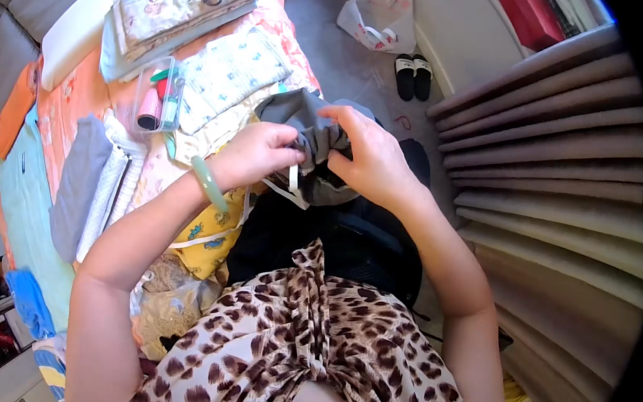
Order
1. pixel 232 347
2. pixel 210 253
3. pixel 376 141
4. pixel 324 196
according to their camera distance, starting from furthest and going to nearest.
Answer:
pixel 210 253, pixel 324 196, pixel 376 141, pixel 232 347

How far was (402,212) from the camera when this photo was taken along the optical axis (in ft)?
0.891

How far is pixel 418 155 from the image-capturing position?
58.0 centimetres

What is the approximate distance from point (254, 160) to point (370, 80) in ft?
3.221

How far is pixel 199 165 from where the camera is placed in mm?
235

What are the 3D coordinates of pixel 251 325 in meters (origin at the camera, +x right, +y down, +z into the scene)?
(-0.070, 0.129, 0.224)

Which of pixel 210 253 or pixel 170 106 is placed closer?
pixel 170 106

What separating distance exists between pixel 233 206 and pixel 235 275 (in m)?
0.142

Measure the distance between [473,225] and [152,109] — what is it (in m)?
1.359

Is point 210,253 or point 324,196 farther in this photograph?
point 210,253

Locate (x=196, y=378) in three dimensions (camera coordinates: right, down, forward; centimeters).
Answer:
(-9.9, 15.0, 14.7)

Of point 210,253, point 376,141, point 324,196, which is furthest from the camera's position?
point 210,253

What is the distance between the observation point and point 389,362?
0.199 metres

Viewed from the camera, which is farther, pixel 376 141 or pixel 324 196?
pixel 324 196

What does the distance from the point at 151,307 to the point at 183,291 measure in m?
0.123

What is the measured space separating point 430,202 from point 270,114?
32.8 centimetres

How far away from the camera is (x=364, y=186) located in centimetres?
27.4

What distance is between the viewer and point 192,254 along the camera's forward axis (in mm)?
454

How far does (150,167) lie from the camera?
17.98 inches

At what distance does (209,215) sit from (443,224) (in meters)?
0.424

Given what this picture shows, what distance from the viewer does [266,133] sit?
26.6 centimetres

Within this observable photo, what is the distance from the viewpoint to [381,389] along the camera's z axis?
164mm

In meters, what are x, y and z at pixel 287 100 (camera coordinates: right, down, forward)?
(-0.058, -0.186, 0.426)
